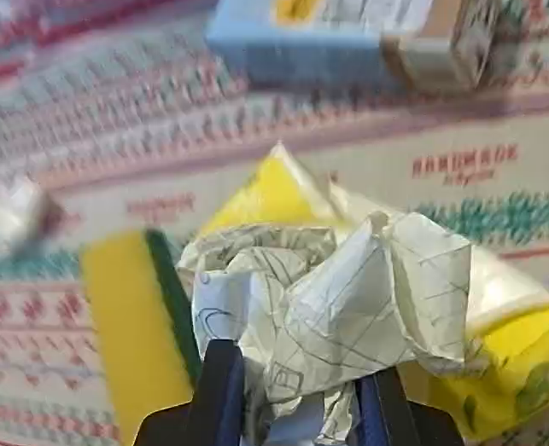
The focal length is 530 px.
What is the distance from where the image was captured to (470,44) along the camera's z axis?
18.7 cm

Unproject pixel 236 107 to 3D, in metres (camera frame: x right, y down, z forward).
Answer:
(-0.017, -0.052, 0.257)

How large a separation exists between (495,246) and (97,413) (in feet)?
0.618

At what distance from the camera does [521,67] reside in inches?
7.77

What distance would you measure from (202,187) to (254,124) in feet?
0.116

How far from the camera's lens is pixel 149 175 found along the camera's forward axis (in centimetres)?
27.3

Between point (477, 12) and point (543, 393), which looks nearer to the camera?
point (543, 393)

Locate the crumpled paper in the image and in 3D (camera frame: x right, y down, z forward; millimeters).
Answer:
[341, 304], at (12, 15, 103)

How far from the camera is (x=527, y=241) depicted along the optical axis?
18.0 cm

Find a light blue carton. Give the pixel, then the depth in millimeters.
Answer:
(357, 21), 192 millimeters

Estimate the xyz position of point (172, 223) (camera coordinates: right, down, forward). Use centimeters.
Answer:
(-4.6, 0.1, 25.7)

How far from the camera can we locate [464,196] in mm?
196

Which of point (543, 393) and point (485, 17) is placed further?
point (485, 17)

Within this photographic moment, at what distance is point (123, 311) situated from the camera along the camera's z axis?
195 millimetres

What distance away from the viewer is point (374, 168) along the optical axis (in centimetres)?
21.6

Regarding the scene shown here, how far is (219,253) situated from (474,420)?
7.6cm

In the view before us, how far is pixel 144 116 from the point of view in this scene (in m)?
0.287

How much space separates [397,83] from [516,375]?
12.0 centimetres
